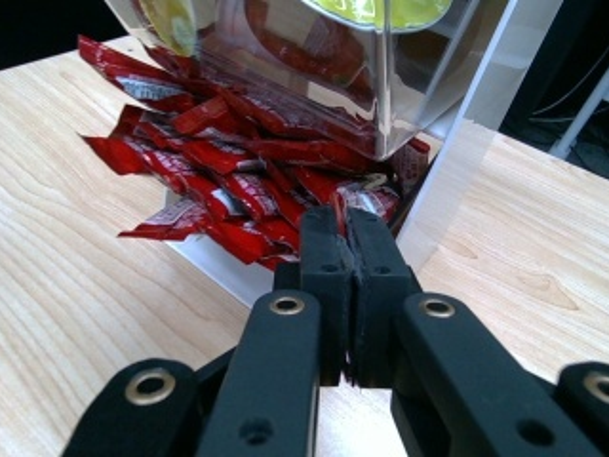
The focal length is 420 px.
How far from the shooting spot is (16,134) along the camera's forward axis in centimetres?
32.2

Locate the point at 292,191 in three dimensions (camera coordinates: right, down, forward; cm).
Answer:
(-0.5, -1.5, 16.9)

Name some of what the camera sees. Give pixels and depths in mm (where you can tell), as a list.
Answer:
- clear bin wall (358, 98)
- red sachets (216, 181): 163 mm

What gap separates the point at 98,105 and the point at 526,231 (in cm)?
36.8

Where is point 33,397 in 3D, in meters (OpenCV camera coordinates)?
(-0.124, 0.077, 0.188)

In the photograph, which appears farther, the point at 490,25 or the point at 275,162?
the point at 275,162

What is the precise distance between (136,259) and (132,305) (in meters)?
0.033

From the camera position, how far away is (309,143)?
0.460ft

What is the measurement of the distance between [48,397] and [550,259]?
311 millimetres

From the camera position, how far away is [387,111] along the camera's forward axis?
105 millimetres

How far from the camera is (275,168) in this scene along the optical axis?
0.499ft

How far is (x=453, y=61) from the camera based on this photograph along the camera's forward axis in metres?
0.130

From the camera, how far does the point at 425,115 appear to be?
0.432 ft

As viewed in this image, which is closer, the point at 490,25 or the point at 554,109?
the point at 490,25

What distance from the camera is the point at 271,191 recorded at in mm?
159

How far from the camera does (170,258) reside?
0.830 feet

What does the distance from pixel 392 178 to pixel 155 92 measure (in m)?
0.103

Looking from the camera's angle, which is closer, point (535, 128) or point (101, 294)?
point (101, 294)
